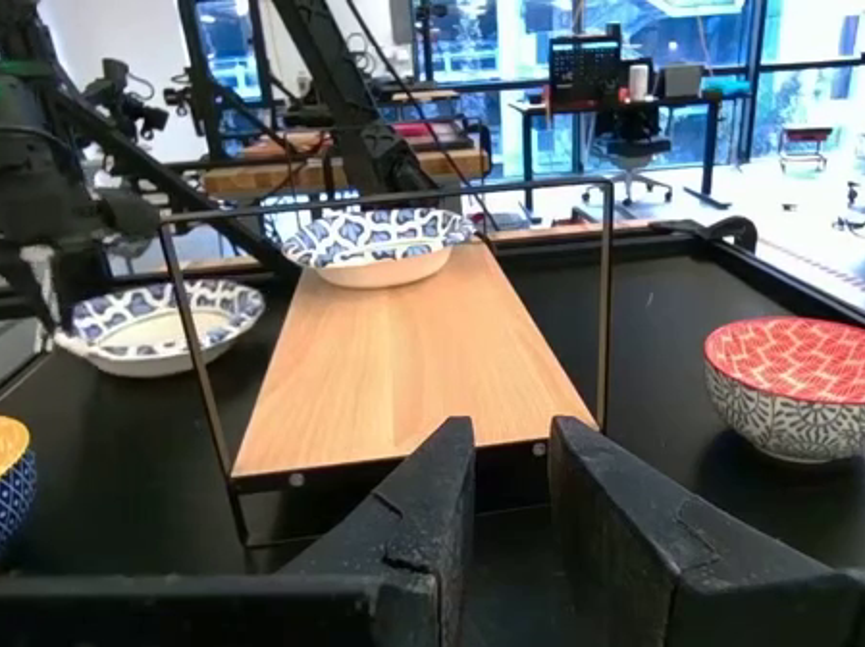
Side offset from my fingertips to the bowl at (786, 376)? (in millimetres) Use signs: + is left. -211
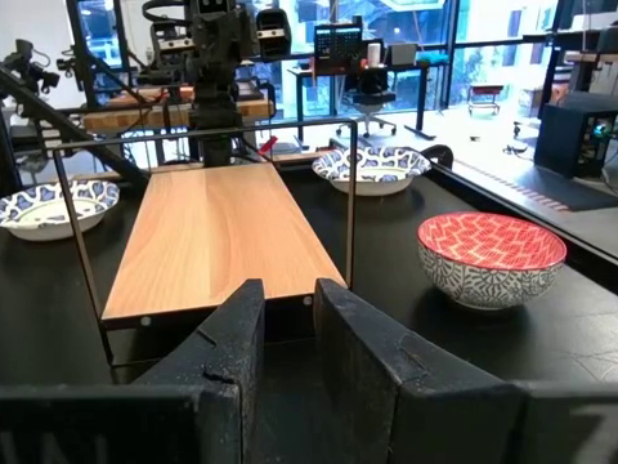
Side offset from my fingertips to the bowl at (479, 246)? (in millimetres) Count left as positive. -217
